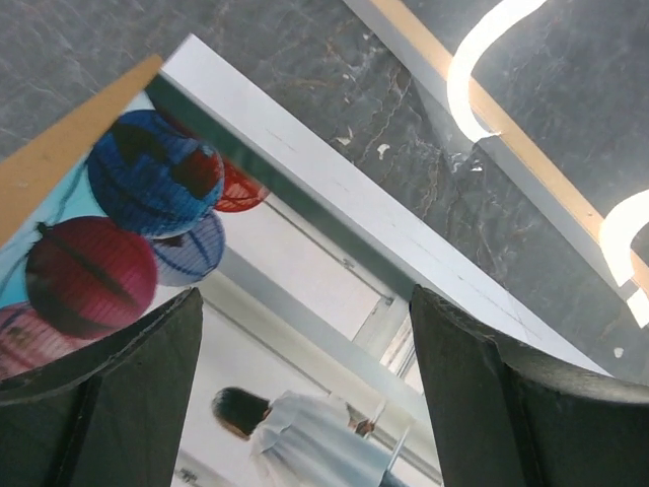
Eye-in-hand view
The point at [340, 83] lies at roughly 27.7 cm from the camera.
Along the camera's viewing axis, the point at [227, 19] is 26.9 cm out.
The range from the camera to the point at [162, 73] is 23.0 cm.
From the camera's viewpoint, the closer of the point at [596, 257] and the point at [296, 423] is the point at [296, 423].
From the camera's viewpoint, the closer of the point at [219, 157] and the point at [576, 247] is the point at [219, 157].
From the point at [162, 73] to the point at [576, 247] it is 27.4 cm.
The distance of the point at [227, 19] from the point at [340, 83] is about 7.9 cm.
